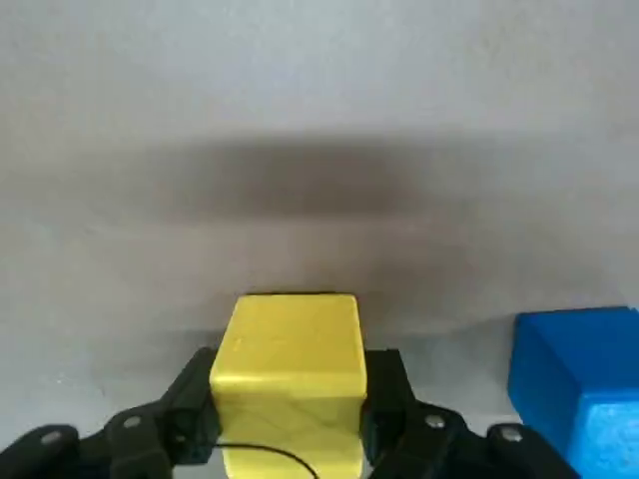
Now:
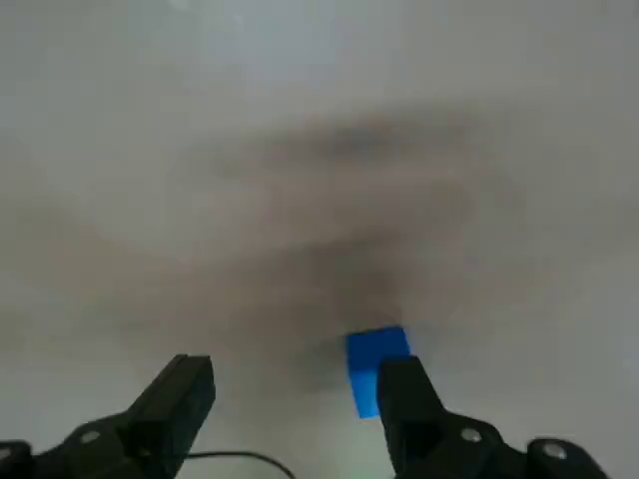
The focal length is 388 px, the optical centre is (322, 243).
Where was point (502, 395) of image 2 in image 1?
out of view
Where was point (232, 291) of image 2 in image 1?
[316, 193]
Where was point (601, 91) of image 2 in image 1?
out of view
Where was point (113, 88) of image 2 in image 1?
out of view
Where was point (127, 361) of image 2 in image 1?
[74, 326]
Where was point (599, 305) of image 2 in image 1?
out of view
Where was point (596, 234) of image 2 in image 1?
out of view
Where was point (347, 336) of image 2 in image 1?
[522, 316]
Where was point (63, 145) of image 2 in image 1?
out of view
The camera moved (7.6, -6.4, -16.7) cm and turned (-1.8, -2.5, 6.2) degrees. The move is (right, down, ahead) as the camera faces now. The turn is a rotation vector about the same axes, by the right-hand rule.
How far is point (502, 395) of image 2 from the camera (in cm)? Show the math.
Same point in image 1: out of view, so can't triangulate
Estimated depth ~ 36.3 cm
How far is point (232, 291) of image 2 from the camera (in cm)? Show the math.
Same point in image 1: (316, 193)
Lens distortion: small
Without the rotation = (316, 193) rotated by (1.8, 2.5, -6.2) degrees = (327, 181)
Disparity in y = 181 - 291 = -110 px
Pixels from centre = 181 - 243 = -62 px
Depth = (focal length * move down - pixels from centre * move ahead) / disparity = (388 * (-6.4) - (-62) * (-16.7)) / (-110) = (-2483.2 - 1035.4) / (-110) = -3518.6 / (-110) = 32.0 cm
